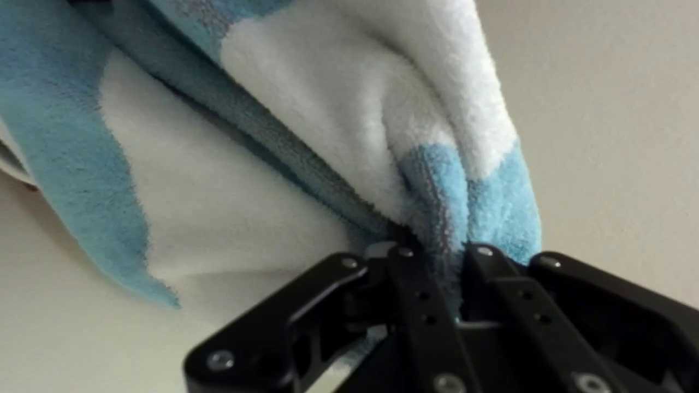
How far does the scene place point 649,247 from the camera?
63.1 centimetres

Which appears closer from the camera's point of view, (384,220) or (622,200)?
(384,220)

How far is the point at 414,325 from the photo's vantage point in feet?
0.28

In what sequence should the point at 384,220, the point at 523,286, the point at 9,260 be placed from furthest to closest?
the point at 9,260, the point at 384,220, the point at 523,286

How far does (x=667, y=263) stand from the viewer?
0.62 metres

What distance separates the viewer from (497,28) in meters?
0.75

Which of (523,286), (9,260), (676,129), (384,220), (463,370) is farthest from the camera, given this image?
(676,129)

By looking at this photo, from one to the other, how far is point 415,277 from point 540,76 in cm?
73.9

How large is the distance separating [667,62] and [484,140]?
2.440 ft

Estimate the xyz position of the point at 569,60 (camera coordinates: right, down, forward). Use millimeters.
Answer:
(388, -243, 714)

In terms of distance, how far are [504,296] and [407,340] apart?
32mm

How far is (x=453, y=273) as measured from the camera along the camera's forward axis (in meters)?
0.14

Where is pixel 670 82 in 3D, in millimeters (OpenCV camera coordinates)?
(523, -190, 660)

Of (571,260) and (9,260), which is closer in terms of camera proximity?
(571,260)

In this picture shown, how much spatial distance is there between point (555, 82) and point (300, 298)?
757mm

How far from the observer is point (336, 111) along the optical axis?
14.3 centimetres

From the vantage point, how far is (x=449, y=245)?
0.439 feet

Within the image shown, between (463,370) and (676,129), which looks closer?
(463,370)

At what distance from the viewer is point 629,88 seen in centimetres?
68.2

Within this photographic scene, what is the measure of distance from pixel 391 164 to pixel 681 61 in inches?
30.19

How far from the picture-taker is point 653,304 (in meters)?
0.10

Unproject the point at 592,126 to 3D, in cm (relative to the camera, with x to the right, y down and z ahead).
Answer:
(41.5, -12.2, 69.1)
